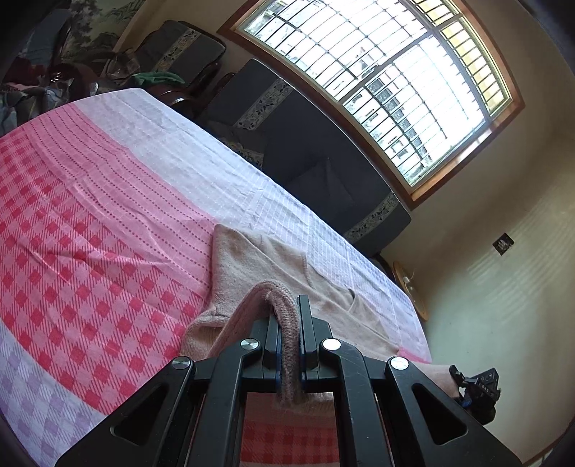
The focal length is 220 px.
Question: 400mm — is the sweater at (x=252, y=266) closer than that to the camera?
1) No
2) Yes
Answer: 2

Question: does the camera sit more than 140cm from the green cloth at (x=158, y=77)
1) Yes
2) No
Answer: 2

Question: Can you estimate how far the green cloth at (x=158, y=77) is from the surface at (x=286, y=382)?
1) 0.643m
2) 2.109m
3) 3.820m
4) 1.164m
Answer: 4

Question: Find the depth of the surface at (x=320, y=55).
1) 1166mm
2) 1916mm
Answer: 1

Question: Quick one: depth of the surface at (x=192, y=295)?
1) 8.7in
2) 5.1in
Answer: 1

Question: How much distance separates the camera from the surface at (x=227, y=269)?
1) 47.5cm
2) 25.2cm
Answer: 2

